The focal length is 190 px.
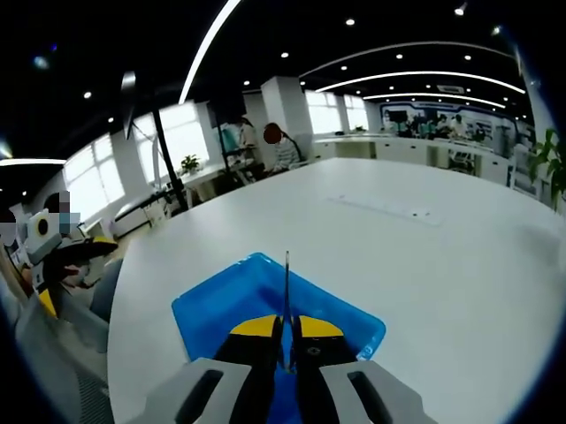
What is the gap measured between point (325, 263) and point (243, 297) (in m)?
0.121

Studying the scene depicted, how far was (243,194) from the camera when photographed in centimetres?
68.5

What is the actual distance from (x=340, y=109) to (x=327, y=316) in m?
6.670

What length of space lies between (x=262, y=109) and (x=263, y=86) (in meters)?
0.705

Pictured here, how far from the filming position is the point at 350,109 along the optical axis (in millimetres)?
5178

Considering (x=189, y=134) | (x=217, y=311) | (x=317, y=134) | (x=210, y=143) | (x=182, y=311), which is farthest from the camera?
(x=317, y=134)

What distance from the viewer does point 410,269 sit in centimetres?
20.2

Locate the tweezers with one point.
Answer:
(287, 283)

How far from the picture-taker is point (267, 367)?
0.179 feet

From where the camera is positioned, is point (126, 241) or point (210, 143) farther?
point (210, 143)

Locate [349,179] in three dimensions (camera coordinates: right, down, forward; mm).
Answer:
(225, -164, 609)

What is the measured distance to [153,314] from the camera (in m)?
0.209

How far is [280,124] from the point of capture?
3.691 meters

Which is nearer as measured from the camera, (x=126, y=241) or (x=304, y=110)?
(x=126, y=241)

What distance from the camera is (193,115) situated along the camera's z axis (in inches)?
133.77

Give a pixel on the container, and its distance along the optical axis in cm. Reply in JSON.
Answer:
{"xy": [217, 305], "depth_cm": 19.2}

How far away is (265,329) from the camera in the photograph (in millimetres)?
82

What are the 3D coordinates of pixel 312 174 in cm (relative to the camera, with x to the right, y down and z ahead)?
(11.7, -22.4, 77.2)

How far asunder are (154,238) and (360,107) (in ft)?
23.663
